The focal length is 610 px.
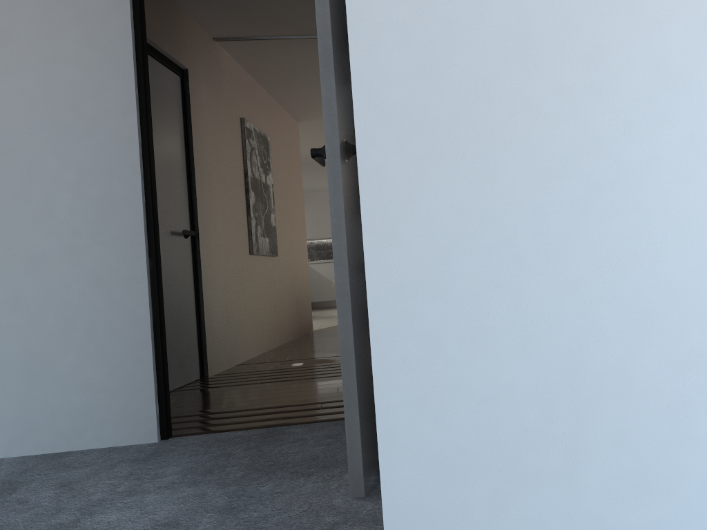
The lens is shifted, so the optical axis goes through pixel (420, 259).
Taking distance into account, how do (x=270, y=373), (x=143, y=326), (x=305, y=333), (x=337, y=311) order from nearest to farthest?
1. (x=337, y=311)
2. (x=143, y=326)
3. (x=270, y=373)
4. (x=305, y=333)

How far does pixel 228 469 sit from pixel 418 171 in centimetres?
140

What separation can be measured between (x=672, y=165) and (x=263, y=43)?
4397 mm

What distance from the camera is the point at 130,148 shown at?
2.44 m

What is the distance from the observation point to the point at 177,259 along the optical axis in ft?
12.6

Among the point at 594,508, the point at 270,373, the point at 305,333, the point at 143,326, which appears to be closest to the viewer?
the point at 594,508

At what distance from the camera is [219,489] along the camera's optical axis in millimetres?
1800

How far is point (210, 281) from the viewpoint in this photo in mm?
4225

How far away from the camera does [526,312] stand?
105 cm

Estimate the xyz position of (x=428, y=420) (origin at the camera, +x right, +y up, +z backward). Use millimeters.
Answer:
(14, -279, -1049)

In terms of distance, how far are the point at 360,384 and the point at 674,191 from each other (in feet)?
3.31

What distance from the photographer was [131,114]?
2.45 m

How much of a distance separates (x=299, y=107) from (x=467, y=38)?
232 inches

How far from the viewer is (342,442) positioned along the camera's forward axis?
2.22 m

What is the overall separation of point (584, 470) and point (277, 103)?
5.98 meters

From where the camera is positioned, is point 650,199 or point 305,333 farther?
point 305,333

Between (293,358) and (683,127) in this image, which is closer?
(683,127)

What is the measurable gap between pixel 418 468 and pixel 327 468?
970mm

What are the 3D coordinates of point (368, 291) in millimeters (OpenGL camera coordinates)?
(-90, -57, -1057)

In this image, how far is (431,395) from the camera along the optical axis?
1050 millimetres

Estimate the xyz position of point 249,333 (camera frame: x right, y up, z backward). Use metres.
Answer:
(-1.40, -0.61, -4.96)

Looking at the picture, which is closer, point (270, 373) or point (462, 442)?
point (462, 442)

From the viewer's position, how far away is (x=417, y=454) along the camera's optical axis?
3.44 ft
